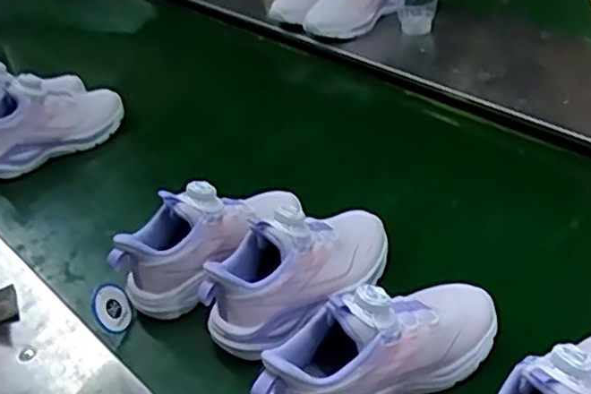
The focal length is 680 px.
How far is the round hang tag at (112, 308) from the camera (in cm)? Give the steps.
Edges: (112, 283), (112, 335)
True size across the line of sight ~ 5.1 cm
Size in the image = 335 - 283 = 52 px
Distance from the camera = focal length * true size / size in the image = 680 * 5.1 / 52 = 66.7 cm
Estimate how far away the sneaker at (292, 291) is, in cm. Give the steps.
Edges: (207, 329), (379, 217)
True size across the line of sight ~ 19.4 cm
Size in the image = sqrt((379 - 207)**2 + (329 - 217)**2) = 205 px
Distance from the camera = focal length * true size / size in the image = 680 * 19.4 / 205 = 64.4 cm
